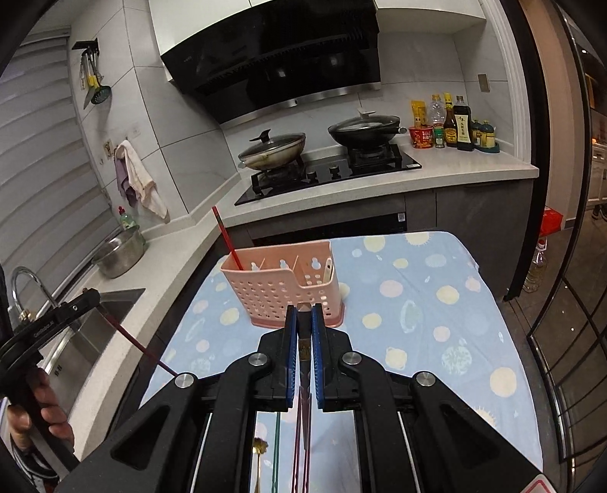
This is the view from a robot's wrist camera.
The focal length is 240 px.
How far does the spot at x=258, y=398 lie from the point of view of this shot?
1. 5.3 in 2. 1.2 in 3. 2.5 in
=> 3
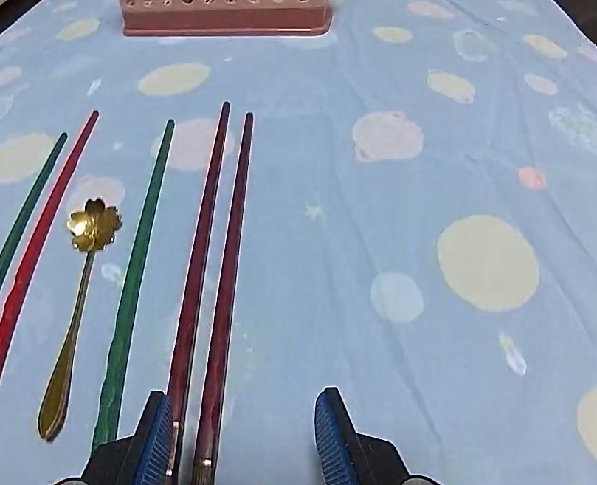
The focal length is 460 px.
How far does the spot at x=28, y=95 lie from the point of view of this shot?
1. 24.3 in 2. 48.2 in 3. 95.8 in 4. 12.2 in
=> 4
